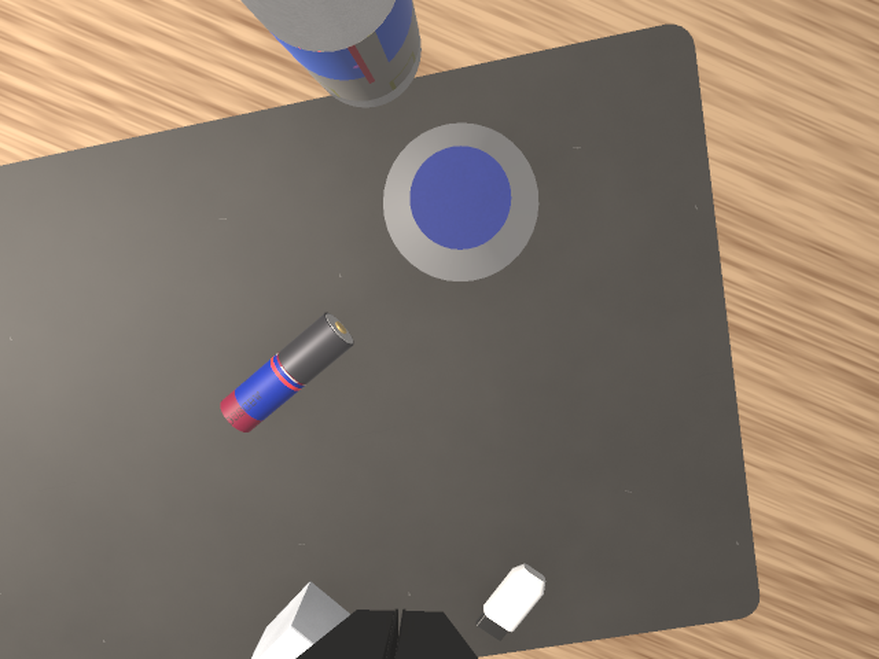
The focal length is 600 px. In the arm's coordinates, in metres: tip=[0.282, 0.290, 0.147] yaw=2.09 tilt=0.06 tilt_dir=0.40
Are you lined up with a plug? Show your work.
Plug: at (511, 602)
Going straight down, the gripper lands at: (438, 383)
Error right in the picture ≈ 0.040 m
Error up in the picture ≈ -0.114 m
Picture right, in the arm's axes = (cos(yaw), sin(yaw)) = (cos(2.09), sin(2.09)) = (-0.496, 0.868)
Picture up, in the arm's axes = (-sin(yaw), cos(yaw)) = (-0.868, -0.496)
Move = error right × picture right + error up × picture up = 0.040 × (-0.496, 0.868) + (-0.114) × (-0.868, -0.496) = (0.079, 0.091) m
New position = tip + move = (0.282, 0.290) + (0.079, 0.091) = (0.361, 0.381) m
Length of the move = √(0.079² + 0.091²) = 0.121 m
Lined up (within 0.02 m)? 0.121 ≥ 0.02, so no
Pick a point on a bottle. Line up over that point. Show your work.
Bottle: at (460, 202)
Going straight down, the gripper lands at: (438, 383)
Error right in the picture ≈ 0.011 m
Error up in the picture ≈ 0.085 m
Picture right, in the arm's axes = (cos(yaw), sin(yaw)) = (cos(2.09), sin(2.09)) = (-0.496, 0.868)
Picture up, in the arm's axes = (-sin(yaw), cos(yaw)) = (-0.868, -0.496)
Move = error right × picture right + error up × picture up = 0.011 × (-0.496, 0.868) + 0.085 × (-0.868, -0.496) = (-0.079, -0.033) m
New position = tip + move = (0.282, 0.290) + (-0.079, -0.033) = (0.203, 0.257) m
Length of the move = √((-0.079)² + (-0.033)²) = 0.086 m
Lined up to begin with (within 0.02 m)? 0.086 ≥ 0.02, so no
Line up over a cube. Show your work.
Cube: at (300, 625)
Going straight down, the gripper lands at: (438, 383)
Error right in the picture ≈ -0.065 m
Error up in the picture ≈ -0.114 m
Picture right, in the arm's axes = (cos(yaw), sin(yaw)) = (cos(2.09), sin(2.09)) = (-0.496, 0.868)
Picture up, in the arm's axes = (-sin(yaw), cos(yaw)) = (-0.868, -0.496)
Move = error right × picture right + error up × picture up = -0.065 × (-0.496, 0.868) + (-0.114) × (-0.868, -0.496) = (0.131, 0.000) m
New position = tip + move = (0.282, 0.290) + (0.131, 0.000) = (0.413, 0.290) m
Length of the move = √(0.131² + 0.000²) = 0.131 m
Lined up to begin with (within 0.02 m)? 0.131 ≥ 0.02, so no
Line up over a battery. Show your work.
Battery: at (286, 372)
Going straight down, the gripper lands at: (438, 383)
Error right in the picture ≈ -0.072 m
Error up in the picture ≈ 0.010 m
Picture right, in the arm's axes = (cos(yaw), sin(yaw)) = (cos(2.09), sin(2.09)) = (-0.496, 0.868)
Picture up, in the arm's axes = (-sin(yaw), cos(yaw)) = (-0.868, -0.496)
Move = error right × picture right + error up × picture up = -0.072 × (-0.496, 0.868) + 0.010 × (-0.868, -0.496) = (0.027, -0.067) m
New position = tip + move = (0.282, 0.290) + (0.027, -0.067) = (0.309, 0.223) m
Length of the move = √(0.027² + (-0.067)²) = 0.072 m
Lined up to begin with (within 0.02 m)? 0.072 ≥ 0.02, so no
